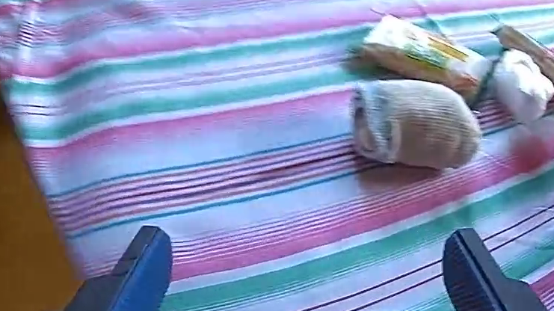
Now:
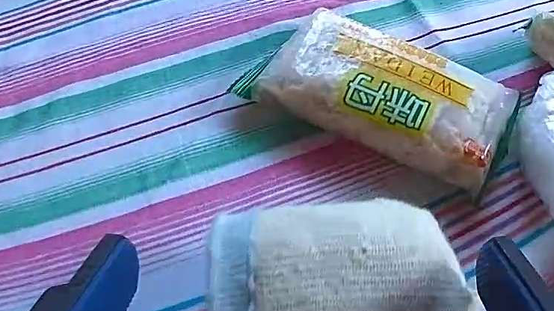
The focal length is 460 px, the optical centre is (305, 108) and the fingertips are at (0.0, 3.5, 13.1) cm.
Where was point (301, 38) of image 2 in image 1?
[381, 27]
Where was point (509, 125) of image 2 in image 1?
[488, 76]
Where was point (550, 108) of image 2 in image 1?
[507, 62]
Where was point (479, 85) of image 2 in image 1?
[472, 54]
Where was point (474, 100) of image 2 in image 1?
[469, 59]
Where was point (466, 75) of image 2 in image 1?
[465, 50]
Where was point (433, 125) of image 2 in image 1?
[450, 67]
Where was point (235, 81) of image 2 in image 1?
[344, 47]
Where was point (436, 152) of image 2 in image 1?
[452, 80]
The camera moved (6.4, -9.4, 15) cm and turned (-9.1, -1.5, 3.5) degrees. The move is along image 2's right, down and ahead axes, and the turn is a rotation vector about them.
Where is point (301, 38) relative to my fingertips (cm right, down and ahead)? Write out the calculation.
In image 1: (381, 27)
Lens distortion: small
Corrected for the turn = (381, 27) rotated by (9.1, 1.5, -3.5) degrees = (389, -57)
Disparity in y = -57 - 38 = -95 px
Pixels from centre = -57 - 108 = -165 px
Depth = (focal length * move down - pixels from centre * move ahead) / disparity = (460 * (-9.4) - (-165) * 15) / (-95) = (-4324 - (-2475)) / (-95) = -1849 / (-95) = 19.5 cm
Right of the camera = (x - centre x) * depth / focal length = (301 - 305) * 19.5 / 460 = -0.2 cm
Down from the camera = (y - centre y) * depth / focal length = (38 - 108) * 19.5 / 460 = -3.0 cm
Offset = (right, down, depth) - fingertips = (-0.2, -3.0, 19.5) - (0.0, 3.5, 13.1) = (-0.2, -6.5, 6.4) cm
If I closed now, would that point be between the fingertips? no
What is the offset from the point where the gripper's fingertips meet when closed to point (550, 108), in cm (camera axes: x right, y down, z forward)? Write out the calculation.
In image 1: (507, 62)
Lens distortion: too large to triangulate
Depth: about 15.5 cm
Right of the camera: about 9.2 cm
Down from the camera: about 0.0 cm
Offset = (right, down, depth) - fingertips = (9.2, 0.0, 15.5) - (0.0, 3.5, 13.1) = (9.2, -3.5, 2.4) cm
If I closed now, would that point be between the fingertips? no
